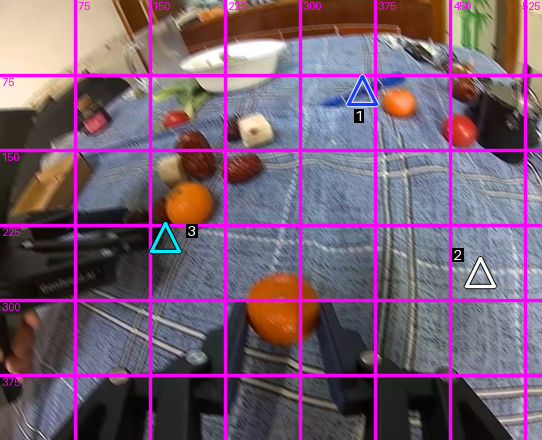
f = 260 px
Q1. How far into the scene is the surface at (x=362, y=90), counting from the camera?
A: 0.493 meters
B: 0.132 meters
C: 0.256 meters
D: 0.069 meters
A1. C

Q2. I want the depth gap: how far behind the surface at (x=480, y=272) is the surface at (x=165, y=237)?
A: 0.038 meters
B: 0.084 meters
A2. B

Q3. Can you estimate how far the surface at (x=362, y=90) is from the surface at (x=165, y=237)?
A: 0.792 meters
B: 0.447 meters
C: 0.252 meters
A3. C

